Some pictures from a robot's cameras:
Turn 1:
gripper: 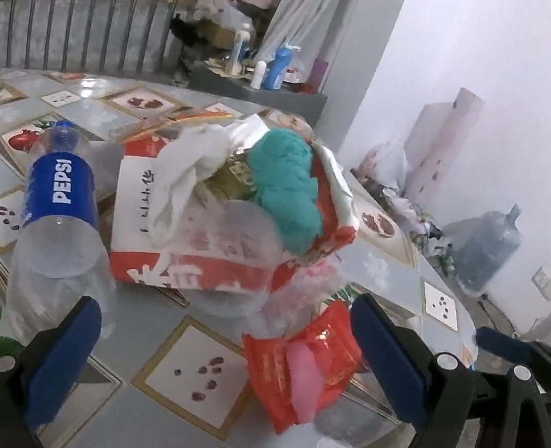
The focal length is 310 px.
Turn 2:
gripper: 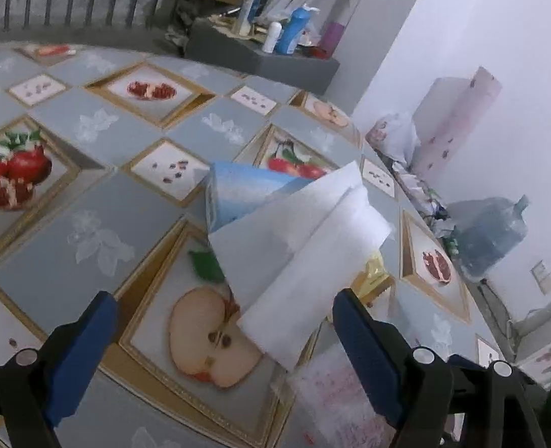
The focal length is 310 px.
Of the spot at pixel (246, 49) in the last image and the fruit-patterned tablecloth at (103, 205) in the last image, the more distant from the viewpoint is the spot at pixel (246, 49) in the last image.
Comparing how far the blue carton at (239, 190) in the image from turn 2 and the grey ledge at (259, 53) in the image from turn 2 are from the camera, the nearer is the blue carton.
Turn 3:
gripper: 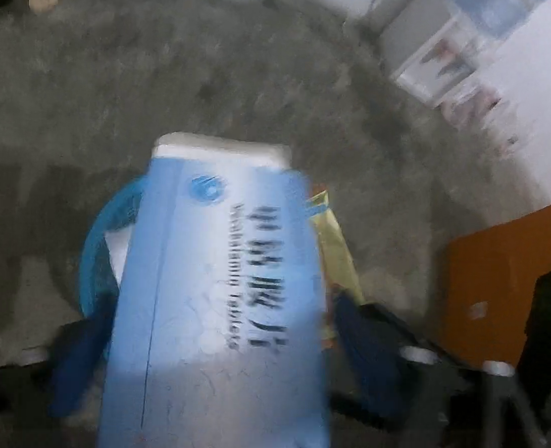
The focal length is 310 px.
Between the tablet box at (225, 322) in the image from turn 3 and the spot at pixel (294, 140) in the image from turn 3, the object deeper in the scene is the spot at pixel (294, 140) in the image from turn 3.
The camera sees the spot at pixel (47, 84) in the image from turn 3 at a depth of 0.458 metres.
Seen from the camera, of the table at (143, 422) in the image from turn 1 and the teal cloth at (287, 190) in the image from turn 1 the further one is the teal cloth.
